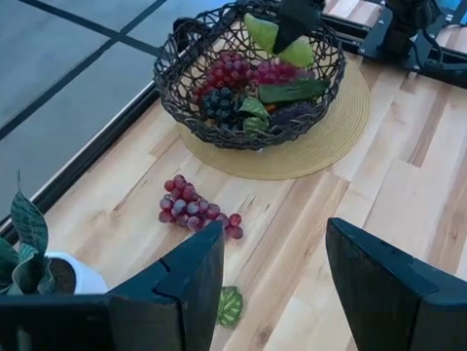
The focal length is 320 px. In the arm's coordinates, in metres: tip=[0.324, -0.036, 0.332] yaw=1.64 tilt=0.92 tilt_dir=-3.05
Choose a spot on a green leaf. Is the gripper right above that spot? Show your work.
Green leaf: pixel (230, 301)
Going straight down, the gripper lands at: (260, 338)
Offset right in the picture: about -0.039 m
Offset up in the picture: about 0.043 m
Picture right, in the arm's axes = (cos(yaw), sin(yaw)) = (cos(1.64), sin(1.64)) = (-0.069, 0.998)
Picture up, in the arm's axes = (-sin(yaw), cos(yaw)) = (-0.998, -0.069)
Move = offset right * picture right + offset up * picture up = -0.039 * (-0.069, 0.998) + 0.043 * (-0.998, -0.069) = (-0.040, -0.042) m
Target = tip + move = (0.324, -0.036) + (-0.040, -0.042) = (0.284, -0.078) m
Distance to move = sqrt((-0.040)^2 + (-0.042)^2) = 0.058 m
Lined up (within 0.02 m)? 0.058 >= 0.02, so no
